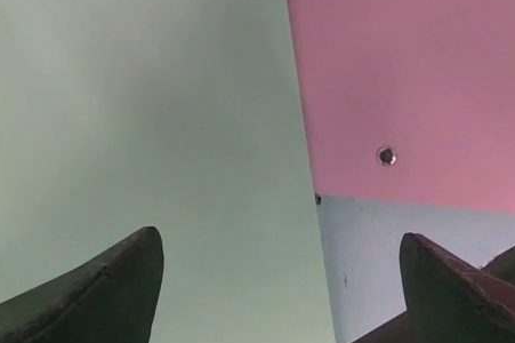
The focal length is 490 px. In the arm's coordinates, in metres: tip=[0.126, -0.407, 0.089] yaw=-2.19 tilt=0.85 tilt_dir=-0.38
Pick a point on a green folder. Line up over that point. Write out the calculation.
Green folder: at (106, 20)
Where the gripper would land: (321, 217)
Error right in the picture ≈ -0.108 m
Error up in the picture ≈ 0.096 m
Picture right, in the arm's axes = (cos(yaw), sin(yaw)) = (cos(-2.19), sin(-2.19)) = (-0.580, -0.814)
Picture up, in the arm's axes = (-sin(yaw), cos(yaw)) = (0.814, -0.580)
Move = error right × picture right + error up × picture up = -0.108 × (-0.580, -0.814) + 0.096 × (0.814, -0.580) = (0.141, 0.032) m
New position = tip + move = (0.126, -0.407) + (0.141, 0.032) = (0.267, -0.375) m
Length of the move = √(0.141² + 0.032²) = 0.145 m
Lined up before the move (within 0.02 m)? 0.145 ≥ 0.02, so no
